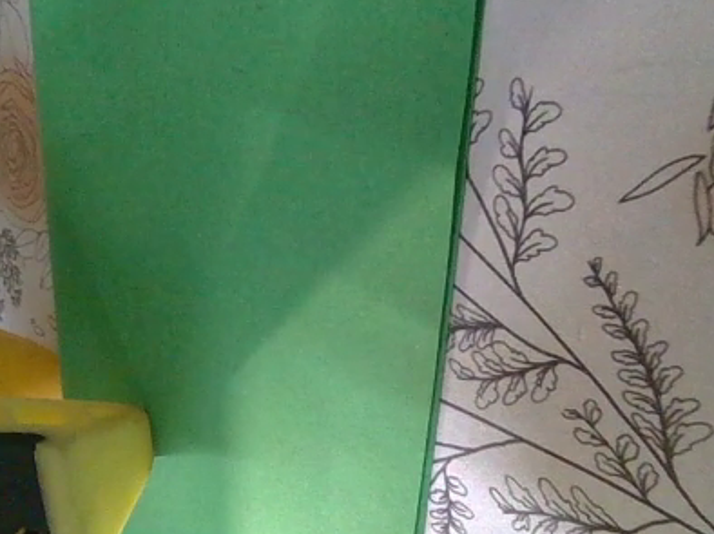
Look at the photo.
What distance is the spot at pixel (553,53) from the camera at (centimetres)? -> 8.8 cm
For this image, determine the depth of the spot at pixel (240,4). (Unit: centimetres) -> 11.7 cm
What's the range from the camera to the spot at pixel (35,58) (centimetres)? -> 15.2 cm
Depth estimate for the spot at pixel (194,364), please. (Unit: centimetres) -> 14.2 cm
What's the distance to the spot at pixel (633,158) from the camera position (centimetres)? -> 8.5 cm
